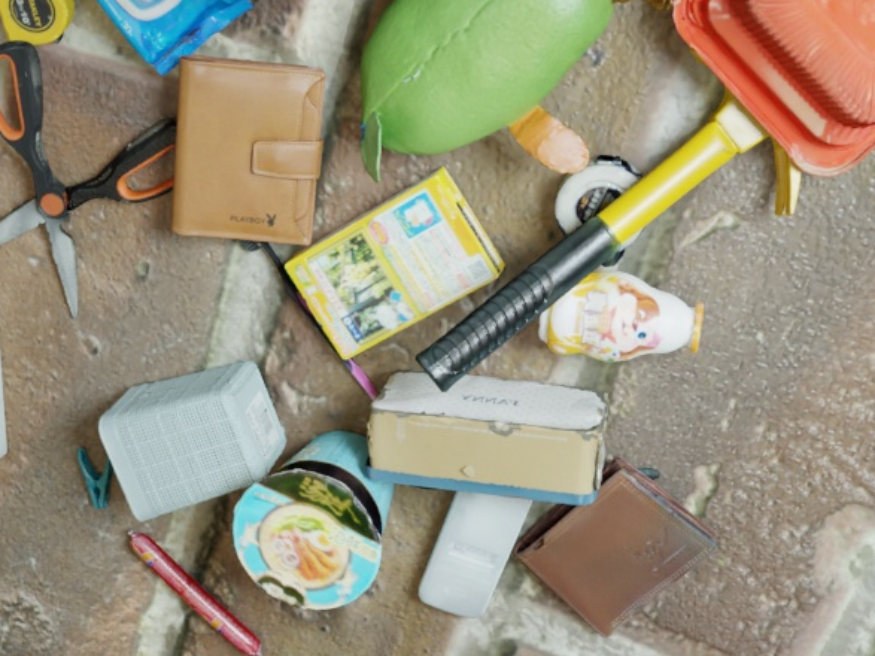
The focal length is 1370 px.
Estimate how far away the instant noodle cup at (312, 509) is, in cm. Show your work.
Opposite edges: (322, 434), (321, 611)
Physical size across the view ≈ 13.4 cm
Size in the image = √((322 − 321)² + (611 − 434)²) = 177 px
Depth = focal length × physical size ÷ size in the image = 1370 × 13.4 ÷ 177 = 103.7 cm
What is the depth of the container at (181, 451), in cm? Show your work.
Opposite edges: (112, 466), (276, 410)
Physical size across the view ≈ 13.5 cm
Size in the image = √((276 − 112)² + (466 − 410)²) = 173 px
Depth = focal length × physical size ÷ size in the image = 1370 × 13.5 ÷ 173 = 106.9 cm
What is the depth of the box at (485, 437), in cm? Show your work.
Opposite edges: (367, 421), (604, 449)
Physical size across the view ≈ 17.4 cm
Size in the image = √((604 − 367)² + (449 − 421)²) = 239 px
Depth = focal length × physical size ÷ size in the image = 1370 × 17.4 ÷ 239 = 99.7 cm
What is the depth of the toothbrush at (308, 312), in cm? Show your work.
Opposite edges: (246, 240), (376, 396)
Physical size across the view ≈ 15.5 cm
Size in the image = √((376 − 246)² + (396 − 240)²) = 203 px
Depth = focal length × physical size ÷ size in the image = 1370 × 15.5 ÷ 203 = 104.6 cm
